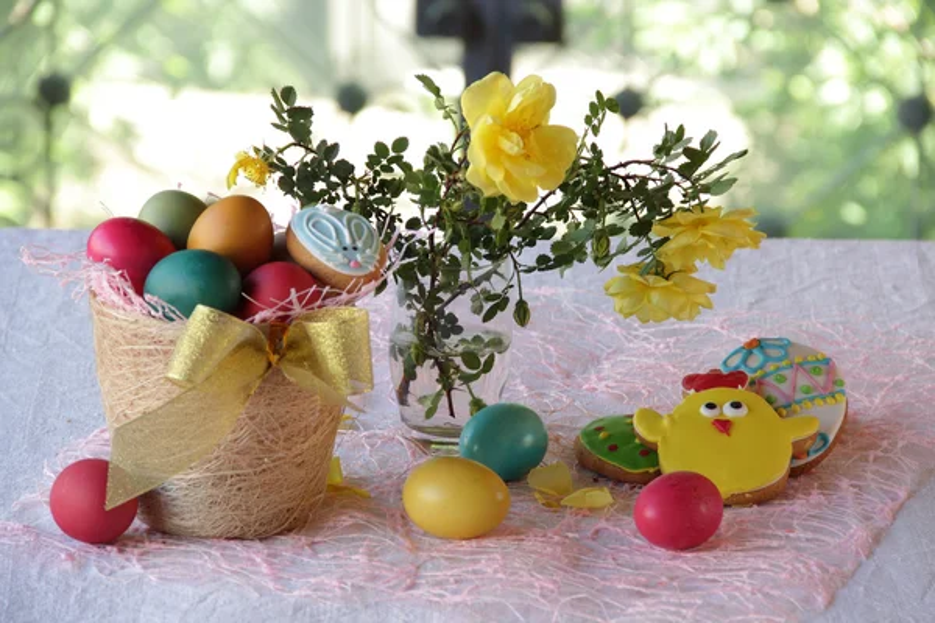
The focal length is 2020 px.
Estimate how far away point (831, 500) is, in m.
1.146
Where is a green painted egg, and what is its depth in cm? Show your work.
Pixel: (195, 281)
Edges: (147, 278), (240, 285)
Apparent size = sqrt((240 - 147)^2 + (285 - 278)^2) = 93 px
Physical size: about 4.9 cm
Distance = focal length * physical size / apparent size = 2020 * 4.9 / 93 = 106.4 cm
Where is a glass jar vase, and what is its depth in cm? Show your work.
Pixel: (451, 349)
Edges: (423, 438), (477, 267)
Apparent size = sqrt((477 - 423)^2 + (438 - 267)^2) = 179 px
Physical size: about 10.8 cm
Distance = focal length * physical size / apparent size = 2020 * 10.8 / 179 = 121.9 cm
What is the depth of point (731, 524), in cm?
111.1
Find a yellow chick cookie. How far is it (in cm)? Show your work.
Pixel: (728, 441)
Edges: (633, 422), (792, 454)
Apparent size = sqrt((792 - 633)^2 + (454 - 422)^2) = 162 px
Physical size: about 9.2 cm
Distance = focal length * physical size / apparent size = 2020 * 9.2 / 162 = 114.7 cm
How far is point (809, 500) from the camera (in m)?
1.142
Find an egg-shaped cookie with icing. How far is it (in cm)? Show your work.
Pixel: (795, 388)
Edges: (753, 338), (837, 439)
Apparent size = sqrt((837 - 753)^2 + (439 - 338)^2) = 131 px
Physical size: about 7.9 cm
Distance = focal length * physical size / apparent size = 2020 * 7.9 / 131 = 121.8 cm
